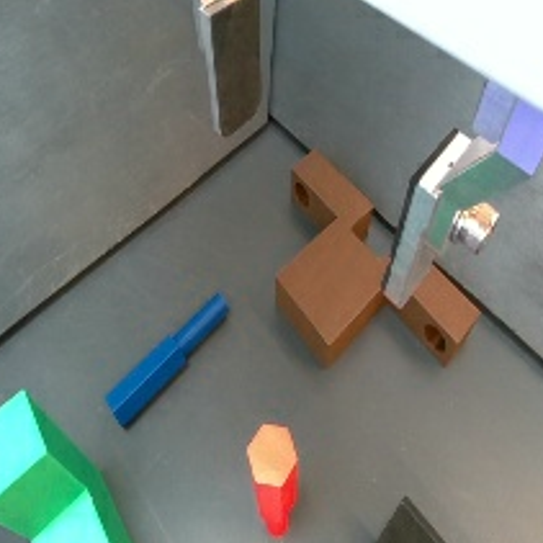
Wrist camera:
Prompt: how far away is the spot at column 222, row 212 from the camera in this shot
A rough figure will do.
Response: Approx. 15 inches.

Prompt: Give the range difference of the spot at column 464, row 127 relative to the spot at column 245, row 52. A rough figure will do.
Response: Approx. 6 inches.

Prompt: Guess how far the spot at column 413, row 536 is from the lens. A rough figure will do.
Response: Approx. 9 inches.

